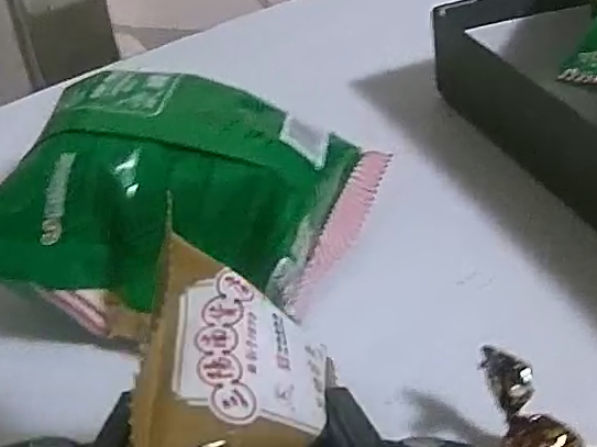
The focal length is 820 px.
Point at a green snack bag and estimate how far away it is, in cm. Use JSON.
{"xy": [151, 194], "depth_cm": 24.0}
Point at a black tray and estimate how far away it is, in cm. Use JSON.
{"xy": [566, 152], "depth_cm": 27.4}
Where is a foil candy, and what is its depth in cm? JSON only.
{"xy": [529, 433], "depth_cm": 19.3}
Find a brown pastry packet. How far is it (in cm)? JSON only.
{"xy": [234, 414], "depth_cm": 12.6}
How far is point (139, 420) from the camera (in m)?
0.12
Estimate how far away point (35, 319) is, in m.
0.28
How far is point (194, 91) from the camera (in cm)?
26.8
